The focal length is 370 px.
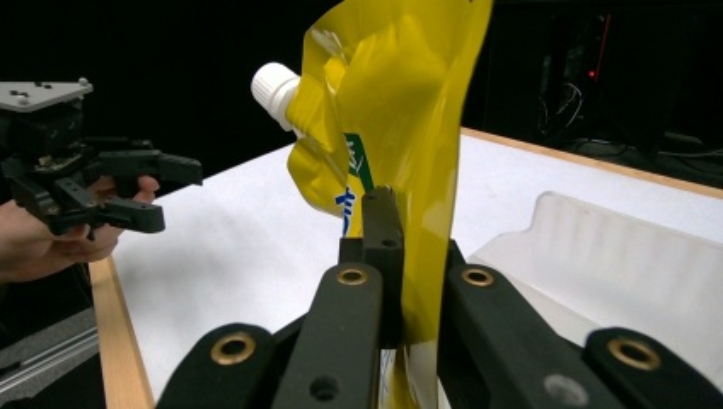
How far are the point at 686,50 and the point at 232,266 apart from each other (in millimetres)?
1591

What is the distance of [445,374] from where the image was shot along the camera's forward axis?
7.5 centimetres

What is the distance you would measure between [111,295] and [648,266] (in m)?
0.47

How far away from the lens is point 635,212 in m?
0.36

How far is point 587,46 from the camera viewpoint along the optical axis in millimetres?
1692

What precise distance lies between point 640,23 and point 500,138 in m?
1.38

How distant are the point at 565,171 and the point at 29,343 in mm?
1616

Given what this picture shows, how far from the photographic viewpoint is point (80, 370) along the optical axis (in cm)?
38.7

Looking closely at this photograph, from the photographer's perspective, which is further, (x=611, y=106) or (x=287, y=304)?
(x=611, y=106)

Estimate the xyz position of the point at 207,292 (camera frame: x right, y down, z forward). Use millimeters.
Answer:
(-152, 87, 365)

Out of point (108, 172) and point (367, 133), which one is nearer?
point (367, 133)

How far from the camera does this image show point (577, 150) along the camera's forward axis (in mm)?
1734

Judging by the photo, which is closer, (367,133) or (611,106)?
(367,133)

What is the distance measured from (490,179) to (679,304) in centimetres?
25.8

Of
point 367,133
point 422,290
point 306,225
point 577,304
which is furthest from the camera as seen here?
point 306,225

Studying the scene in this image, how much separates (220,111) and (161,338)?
85.7 centimetres

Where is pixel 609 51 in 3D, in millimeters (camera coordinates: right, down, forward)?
(1115, -683, 1648)

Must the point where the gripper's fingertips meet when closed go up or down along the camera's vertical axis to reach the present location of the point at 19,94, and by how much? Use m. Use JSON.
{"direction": "up", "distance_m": 0.091}

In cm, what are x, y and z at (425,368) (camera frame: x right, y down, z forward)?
(1.3, 3.3, 7.4)

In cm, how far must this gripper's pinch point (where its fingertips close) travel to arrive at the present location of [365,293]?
4.7

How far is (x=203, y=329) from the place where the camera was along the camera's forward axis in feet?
1.06

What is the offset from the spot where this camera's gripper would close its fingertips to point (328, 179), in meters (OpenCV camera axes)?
(-0.026, -0.020, 0.086)

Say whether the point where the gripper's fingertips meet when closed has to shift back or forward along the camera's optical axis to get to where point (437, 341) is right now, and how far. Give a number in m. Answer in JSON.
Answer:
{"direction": "back", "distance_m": 0.042}

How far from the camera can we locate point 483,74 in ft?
4.85

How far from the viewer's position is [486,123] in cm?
158.1

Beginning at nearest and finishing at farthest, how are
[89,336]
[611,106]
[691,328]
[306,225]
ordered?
[691,328]
[306,225]
[89,336]
[611,106]

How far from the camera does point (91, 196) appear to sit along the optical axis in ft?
0.91
